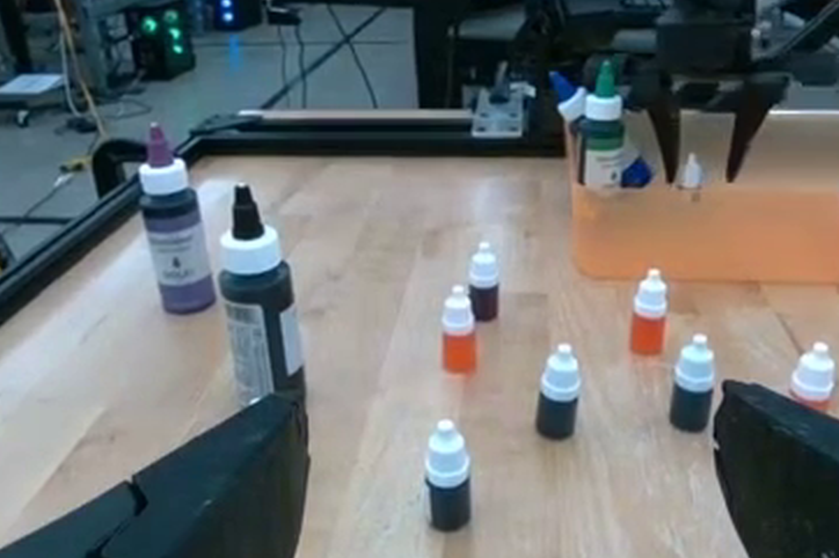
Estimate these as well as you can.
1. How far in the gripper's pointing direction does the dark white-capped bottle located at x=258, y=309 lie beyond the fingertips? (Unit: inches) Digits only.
9.2
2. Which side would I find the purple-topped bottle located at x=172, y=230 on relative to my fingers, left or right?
left
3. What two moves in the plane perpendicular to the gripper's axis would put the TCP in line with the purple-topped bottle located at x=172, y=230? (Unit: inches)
left 6.8, down 3.0
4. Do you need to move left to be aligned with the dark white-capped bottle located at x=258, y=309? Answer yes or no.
Yes.
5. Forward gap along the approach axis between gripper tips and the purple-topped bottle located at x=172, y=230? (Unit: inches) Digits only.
13.6
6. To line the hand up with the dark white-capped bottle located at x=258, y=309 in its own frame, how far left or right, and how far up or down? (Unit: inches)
left 3.8, down 3.3
